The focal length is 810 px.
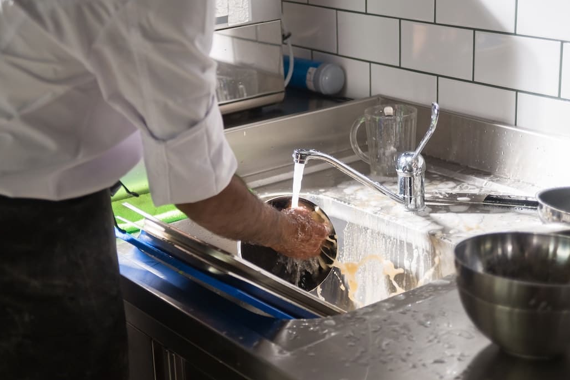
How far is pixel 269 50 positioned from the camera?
64.1 inches

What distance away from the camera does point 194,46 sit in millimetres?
790

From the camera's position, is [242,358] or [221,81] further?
[221,81]

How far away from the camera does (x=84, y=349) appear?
0.94m

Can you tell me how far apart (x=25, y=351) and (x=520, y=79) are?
0.90 m

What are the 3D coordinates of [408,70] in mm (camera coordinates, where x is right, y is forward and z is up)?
(238, 1570, 231)

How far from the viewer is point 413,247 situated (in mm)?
1236

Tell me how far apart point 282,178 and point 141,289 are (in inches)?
19.7

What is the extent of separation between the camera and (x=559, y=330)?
29.9 inches

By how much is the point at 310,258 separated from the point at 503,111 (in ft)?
1.44

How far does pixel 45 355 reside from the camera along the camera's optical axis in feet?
3.04

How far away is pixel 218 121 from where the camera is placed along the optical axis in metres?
0.86

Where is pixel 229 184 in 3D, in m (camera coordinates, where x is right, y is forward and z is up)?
(-0.06, 0.91, 0.01)

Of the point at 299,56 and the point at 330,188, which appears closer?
the point at 330,188

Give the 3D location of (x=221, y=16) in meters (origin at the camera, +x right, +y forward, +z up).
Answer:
(-0.12, 1.55, 0.33)

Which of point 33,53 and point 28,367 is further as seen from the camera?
point 28,367

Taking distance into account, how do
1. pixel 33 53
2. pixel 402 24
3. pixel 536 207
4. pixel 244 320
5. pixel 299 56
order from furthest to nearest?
pixel 299 56
pixel 402 24
pixel 536 207
pixel 244 320
pixel 33 53

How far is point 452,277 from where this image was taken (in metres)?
1.01

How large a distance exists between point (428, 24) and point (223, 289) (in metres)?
0.74

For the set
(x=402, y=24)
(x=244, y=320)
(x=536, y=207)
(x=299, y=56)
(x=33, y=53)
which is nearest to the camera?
(x=33, y=53)

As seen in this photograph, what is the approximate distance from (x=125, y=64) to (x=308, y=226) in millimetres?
391

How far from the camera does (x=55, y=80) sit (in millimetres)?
805

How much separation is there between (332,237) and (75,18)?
0.66 meters
